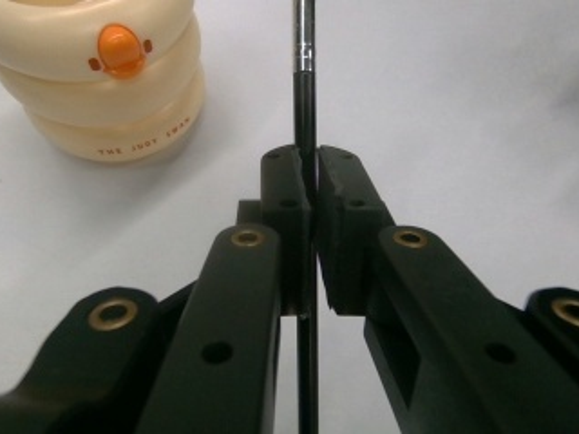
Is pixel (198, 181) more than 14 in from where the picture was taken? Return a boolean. False
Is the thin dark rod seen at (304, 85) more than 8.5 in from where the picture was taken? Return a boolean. False
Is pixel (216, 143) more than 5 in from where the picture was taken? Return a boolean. True
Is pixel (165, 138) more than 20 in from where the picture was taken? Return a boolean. False
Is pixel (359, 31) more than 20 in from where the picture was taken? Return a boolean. False
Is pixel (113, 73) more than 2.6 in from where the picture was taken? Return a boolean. True
